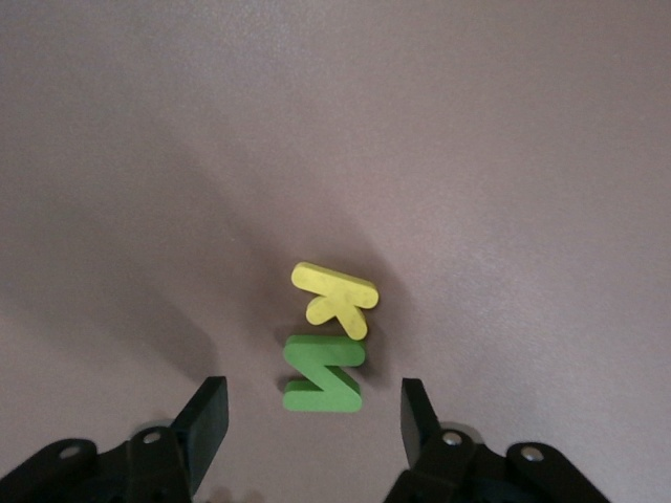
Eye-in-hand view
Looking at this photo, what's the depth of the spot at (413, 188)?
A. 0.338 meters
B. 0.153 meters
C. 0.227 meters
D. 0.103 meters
B. 0.153 meters
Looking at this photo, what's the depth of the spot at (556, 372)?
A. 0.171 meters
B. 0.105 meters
A. 0.171 meters
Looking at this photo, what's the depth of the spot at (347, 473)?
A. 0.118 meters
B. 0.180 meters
B. 0.180 meters
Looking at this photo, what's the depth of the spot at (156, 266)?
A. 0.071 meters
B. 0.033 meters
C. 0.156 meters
C. 0.156 meters
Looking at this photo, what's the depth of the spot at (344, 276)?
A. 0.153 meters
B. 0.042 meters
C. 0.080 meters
A. 0.153 meters
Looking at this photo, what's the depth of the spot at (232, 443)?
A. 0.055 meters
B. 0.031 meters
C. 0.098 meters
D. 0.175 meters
D. 0.175 meters
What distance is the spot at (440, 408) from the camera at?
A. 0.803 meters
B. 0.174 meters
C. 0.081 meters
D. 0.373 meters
B. 0.174 meters
